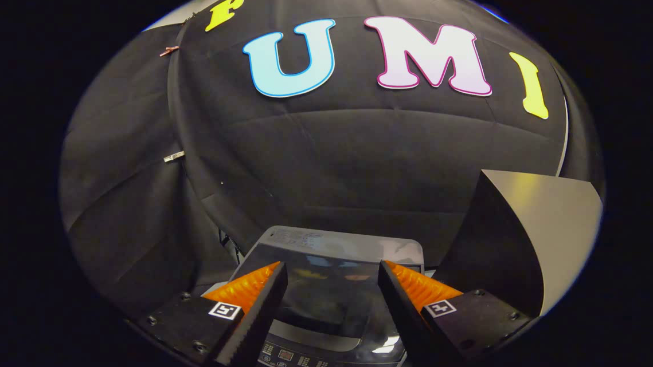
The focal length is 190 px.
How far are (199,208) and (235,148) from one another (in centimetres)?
49.6

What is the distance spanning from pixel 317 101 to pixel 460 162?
1.563ft

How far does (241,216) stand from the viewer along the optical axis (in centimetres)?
89.2

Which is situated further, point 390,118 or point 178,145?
point 178,145

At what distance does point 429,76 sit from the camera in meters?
0.370

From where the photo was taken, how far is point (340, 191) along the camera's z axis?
639 millimetres

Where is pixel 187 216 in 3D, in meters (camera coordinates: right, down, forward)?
(-0.748, 0.189, 0.792)

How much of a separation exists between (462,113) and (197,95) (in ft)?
3.241

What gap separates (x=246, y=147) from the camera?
656 mm

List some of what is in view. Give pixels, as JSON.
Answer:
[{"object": "small grey top-loading washing machine", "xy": [329, 245]}, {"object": "control panel", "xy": [306, 363]}]

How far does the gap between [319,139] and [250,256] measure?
16.56 inches

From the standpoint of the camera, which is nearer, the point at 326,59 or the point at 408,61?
the point at 408,61

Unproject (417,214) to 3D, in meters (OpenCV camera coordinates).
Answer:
(0.321, 0.123, 0.600)

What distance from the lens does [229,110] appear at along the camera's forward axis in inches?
23.24

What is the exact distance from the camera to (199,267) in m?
0.839

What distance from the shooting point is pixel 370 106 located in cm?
47.0

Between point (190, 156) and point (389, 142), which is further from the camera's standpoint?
point (190, 156)

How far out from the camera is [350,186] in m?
0.619
